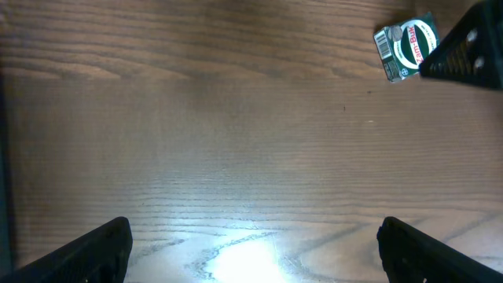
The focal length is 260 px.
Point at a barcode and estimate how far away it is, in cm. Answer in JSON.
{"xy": [383, 43], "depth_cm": 30.0}
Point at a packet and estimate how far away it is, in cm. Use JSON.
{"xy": [405, 48], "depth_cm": 28.8}
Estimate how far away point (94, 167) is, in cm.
27.6
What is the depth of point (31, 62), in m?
0.27
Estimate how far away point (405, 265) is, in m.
0.08
